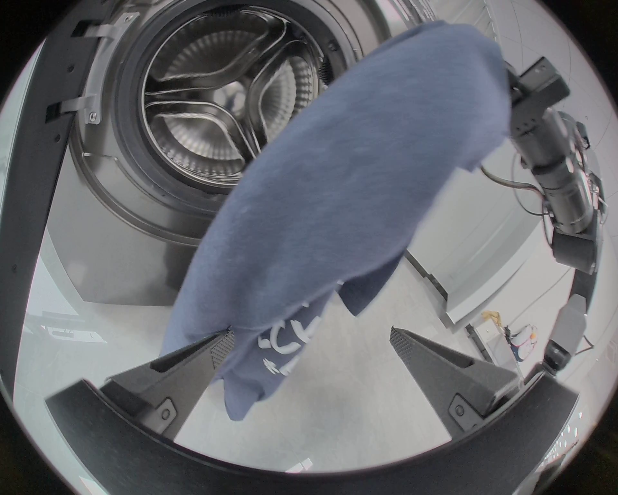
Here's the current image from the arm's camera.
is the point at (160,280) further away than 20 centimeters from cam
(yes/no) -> Yes.
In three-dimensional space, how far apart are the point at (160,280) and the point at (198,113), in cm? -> Around 41.1 centimeters, point to point.
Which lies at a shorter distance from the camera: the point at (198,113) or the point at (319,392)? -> The nearer one is the point at (198,113).
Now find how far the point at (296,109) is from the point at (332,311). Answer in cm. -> That's roughly 76.9 centimeters.
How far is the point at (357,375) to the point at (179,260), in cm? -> 65.7 centimeters or so.
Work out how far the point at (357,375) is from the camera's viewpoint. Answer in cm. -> That's 50.6 centimeters.
